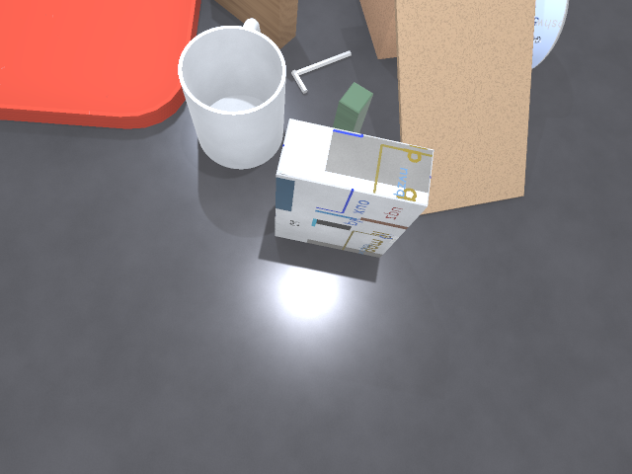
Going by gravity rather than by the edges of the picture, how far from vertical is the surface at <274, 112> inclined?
0°

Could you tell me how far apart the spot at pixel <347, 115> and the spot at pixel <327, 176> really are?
10.7 cm

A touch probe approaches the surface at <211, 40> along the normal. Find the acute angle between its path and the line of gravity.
90°

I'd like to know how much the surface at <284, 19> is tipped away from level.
90°

